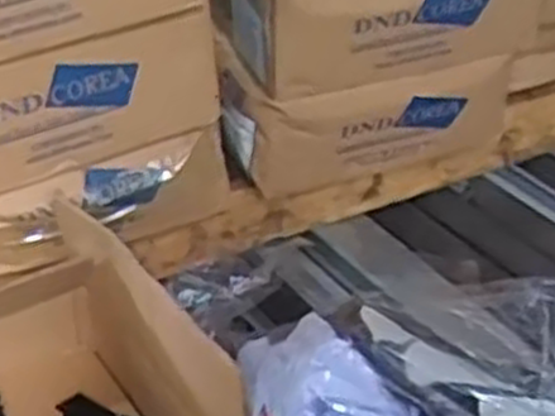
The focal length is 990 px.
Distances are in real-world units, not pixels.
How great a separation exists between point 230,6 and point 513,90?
371mm

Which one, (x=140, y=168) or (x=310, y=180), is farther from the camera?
(x=310, y=180)

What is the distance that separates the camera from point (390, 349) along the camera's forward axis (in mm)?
957

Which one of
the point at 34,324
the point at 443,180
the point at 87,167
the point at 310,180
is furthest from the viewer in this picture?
the point at 443,180

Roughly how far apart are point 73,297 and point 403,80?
41.3 cm

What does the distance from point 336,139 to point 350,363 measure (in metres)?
0.253

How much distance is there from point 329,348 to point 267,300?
17.4 cm

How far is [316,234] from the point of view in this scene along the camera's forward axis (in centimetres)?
116.7

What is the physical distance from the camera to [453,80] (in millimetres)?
1108

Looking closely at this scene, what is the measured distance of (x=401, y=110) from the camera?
1.073 m

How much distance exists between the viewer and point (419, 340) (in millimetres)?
974

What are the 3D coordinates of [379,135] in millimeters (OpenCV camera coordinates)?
(108, -77, 1078)

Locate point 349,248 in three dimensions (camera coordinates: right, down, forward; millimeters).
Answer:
(81, 46, 1150)

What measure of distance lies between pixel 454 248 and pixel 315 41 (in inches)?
13.82

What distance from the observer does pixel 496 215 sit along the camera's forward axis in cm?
125.0

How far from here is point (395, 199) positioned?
1236 mm

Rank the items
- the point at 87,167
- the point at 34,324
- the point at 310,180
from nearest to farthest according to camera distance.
the point at 87,167, the point at 34,324, the point at 310,180

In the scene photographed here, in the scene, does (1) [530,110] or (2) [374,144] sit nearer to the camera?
(2) [374,144]

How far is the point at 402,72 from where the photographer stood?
105.3 cm

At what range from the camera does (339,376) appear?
92.1 centimetres

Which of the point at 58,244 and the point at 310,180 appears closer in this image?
the point at 58,244

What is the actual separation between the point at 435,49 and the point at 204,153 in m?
0.263

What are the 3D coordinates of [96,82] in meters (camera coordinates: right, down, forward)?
(-0.160, -0.111, 0.875)
